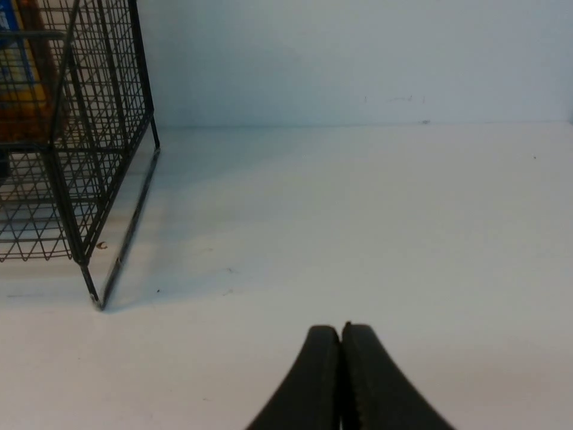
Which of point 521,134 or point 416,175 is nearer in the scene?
point 416,175

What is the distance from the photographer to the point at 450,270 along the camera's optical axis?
0.380 meters

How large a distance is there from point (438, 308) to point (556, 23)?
0.344 metres

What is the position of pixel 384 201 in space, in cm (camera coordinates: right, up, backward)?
(8.4, 1.1, -45.6)

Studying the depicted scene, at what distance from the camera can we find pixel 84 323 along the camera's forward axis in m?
0.349

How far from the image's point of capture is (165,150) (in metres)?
0.545

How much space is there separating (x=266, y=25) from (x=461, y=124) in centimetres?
23.0

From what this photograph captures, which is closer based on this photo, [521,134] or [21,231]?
[21,231]

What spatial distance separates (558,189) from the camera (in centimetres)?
46.6

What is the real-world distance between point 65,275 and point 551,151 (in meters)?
0.449

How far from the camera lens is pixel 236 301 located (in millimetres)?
361

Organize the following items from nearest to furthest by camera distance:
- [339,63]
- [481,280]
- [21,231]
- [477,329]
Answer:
[477,329] → [481,280] → [21,231] → [339,63]

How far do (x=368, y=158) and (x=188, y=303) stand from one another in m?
0.243

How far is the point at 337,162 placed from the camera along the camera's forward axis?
51.6cm

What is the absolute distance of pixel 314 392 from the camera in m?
0.085

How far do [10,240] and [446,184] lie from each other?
1.149ft

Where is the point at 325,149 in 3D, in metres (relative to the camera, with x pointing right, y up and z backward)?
(0.039, 0.065, -0.538)

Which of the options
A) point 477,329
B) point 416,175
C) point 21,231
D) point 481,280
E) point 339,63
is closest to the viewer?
point 477,329

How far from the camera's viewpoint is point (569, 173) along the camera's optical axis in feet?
1.601

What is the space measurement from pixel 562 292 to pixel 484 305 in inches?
2.30

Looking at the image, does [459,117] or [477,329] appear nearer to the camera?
[477,329]

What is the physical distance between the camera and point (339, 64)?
0.547 m

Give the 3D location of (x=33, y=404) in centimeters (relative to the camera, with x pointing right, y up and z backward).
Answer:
(-13.5, -10.1, -30.0)
